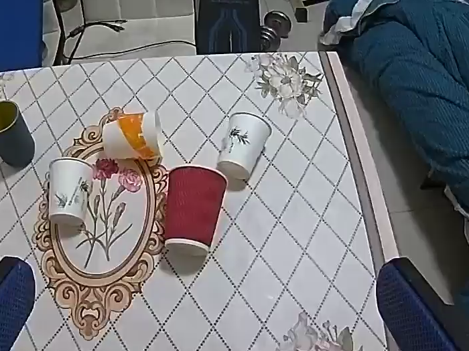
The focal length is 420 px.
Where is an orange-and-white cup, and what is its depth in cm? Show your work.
Position in the image: (131, 136)
Edge pixels: (102, 140), (160, 133)
Size in the image = √((160 - 102)² + (140 - 133)²) = 58 px
Physical size ≈ 9.4 cm
Distance from the camera = focal length · physical size / size in the image = 420 · 9.4 / 58 = 68.1 cm
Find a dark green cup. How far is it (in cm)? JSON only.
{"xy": [5, 127], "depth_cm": 64.9}
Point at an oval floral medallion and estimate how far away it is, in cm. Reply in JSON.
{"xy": [98, 266], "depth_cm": 57.3}
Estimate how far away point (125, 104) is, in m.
0.769
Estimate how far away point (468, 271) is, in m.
1.242
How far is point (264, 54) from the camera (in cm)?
85.3
